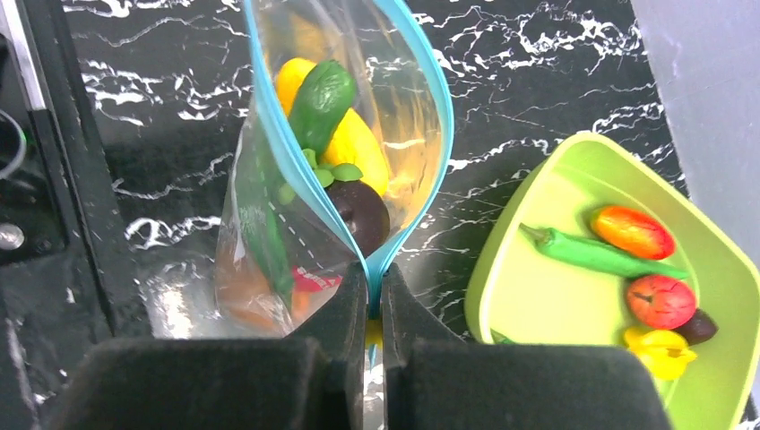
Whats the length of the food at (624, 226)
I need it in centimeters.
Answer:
10.5 centimeters end to end.
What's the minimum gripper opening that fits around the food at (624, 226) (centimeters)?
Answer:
Around 4.8 centimeters, I'd say.
